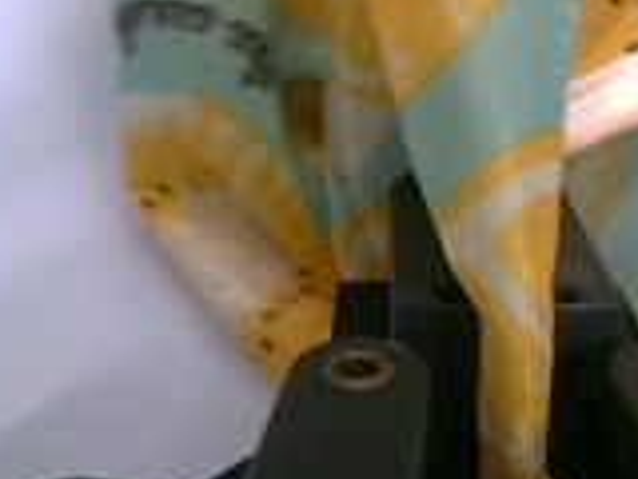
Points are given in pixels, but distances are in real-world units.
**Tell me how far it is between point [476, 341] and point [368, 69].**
35 millimeters

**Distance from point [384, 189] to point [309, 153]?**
11 millimeters

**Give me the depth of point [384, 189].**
102 millimeters

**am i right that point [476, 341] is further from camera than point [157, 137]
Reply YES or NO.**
NO

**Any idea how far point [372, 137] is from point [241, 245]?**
20 millimeters

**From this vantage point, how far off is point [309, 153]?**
106 millimeters

